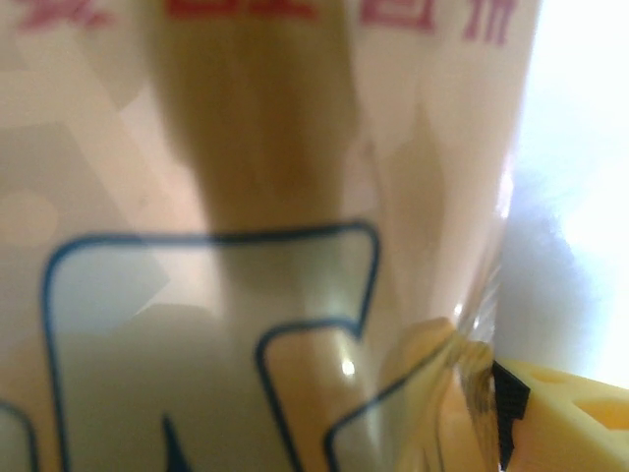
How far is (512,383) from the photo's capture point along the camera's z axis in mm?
81

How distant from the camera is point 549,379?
0.08 metres

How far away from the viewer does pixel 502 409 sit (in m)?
0.09

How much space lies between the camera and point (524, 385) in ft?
0.25

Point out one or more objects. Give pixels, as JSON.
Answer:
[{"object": "brown-labelled bottle", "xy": [247, 247]}]

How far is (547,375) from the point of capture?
79mm
